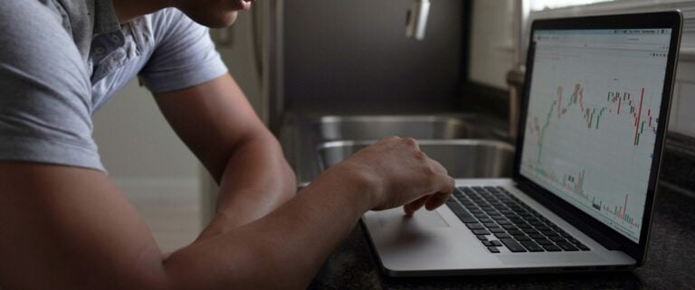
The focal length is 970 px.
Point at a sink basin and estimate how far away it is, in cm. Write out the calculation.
Pixel: (443, 154)
Endpoints: (318, 150), (512, 159)
Apparent size = √((512 − 318)² + (159 − 150)²) = 194 px
True size ≈ 29.9 cm
Depth = focal length × true size ÷ apparent size = 970 × 29.9 ÷ 194 = 149.5 cm
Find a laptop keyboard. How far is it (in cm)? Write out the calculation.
Pixel: (508, 222)
Endpoints: (450, 199), (589, 249)
Apparent size = √((589 − 450)² + (249 − 199)²) = 148 px
True size ≈ 14.7 cm
Depth = focal length × true size ÷ apparent size = 970 × 14.7 ÷ 148 = 96.3 cm
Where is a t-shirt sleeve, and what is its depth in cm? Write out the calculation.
Pixel: (180, 54)
Endpoints: (175, 89), (186, 16)
Apparent size = √((186 − 175)² + (89 − 16)²) = 74 px
True size ≈ 9.4 cm
Depth = focal length × true size ÷ apparent size = 970 × 9.4 ÷ 74 = 123.2 cm
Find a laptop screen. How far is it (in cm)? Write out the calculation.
Pixel: (596, 118)
Endpoints: (596, 30), (596, 218)
Apparent size = 218 − 30 = 188 px
True size ≈ 18.5 cm
Depth = focal length × true size ÷ apparent size = 970 × 18.5 ÷ 188 = 95.5 cm
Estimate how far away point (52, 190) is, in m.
0.793
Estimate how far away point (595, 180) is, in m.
0.945
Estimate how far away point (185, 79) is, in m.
1.226
